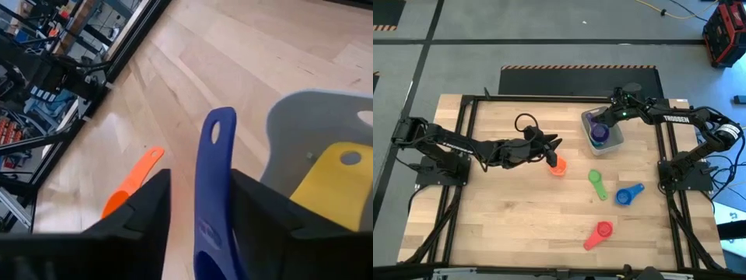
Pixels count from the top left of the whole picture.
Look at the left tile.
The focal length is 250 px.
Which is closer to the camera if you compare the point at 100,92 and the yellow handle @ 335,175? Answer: yellow handle @ 335,175
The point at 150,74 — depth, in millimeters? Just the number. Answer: 495
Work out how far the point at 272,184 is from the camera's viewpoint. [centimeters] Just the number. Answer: 17.2
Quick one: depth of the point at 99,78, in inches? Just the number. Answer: 24.9
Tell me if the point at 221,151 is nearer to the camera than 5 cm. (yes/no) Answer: no
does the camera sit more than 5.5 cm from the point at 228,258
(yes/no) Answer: yes
